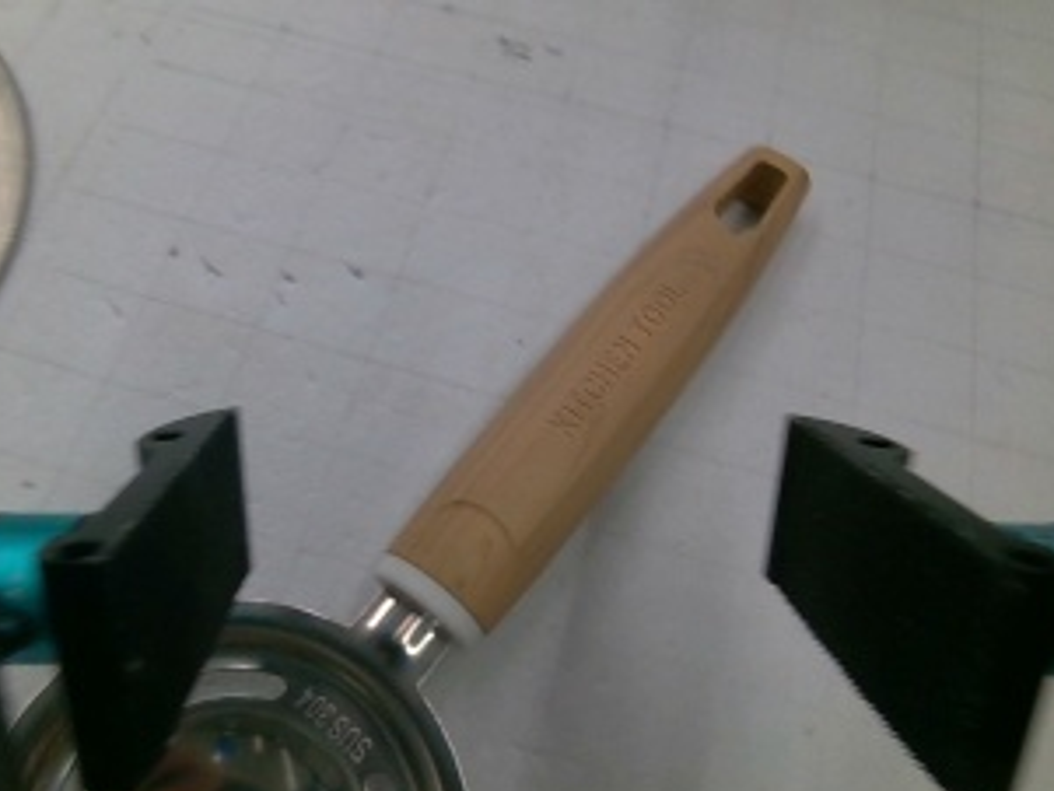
**Which direction in the image, down or up, should the light wooden handle be moved toward the small steel ladle?**
down

**The small steel ladle is where the light wooden handle has to end up. Which way does it move, left or right?**
left

**Quick one: the light wooden handle narrower than 1.4 inches?**
yes

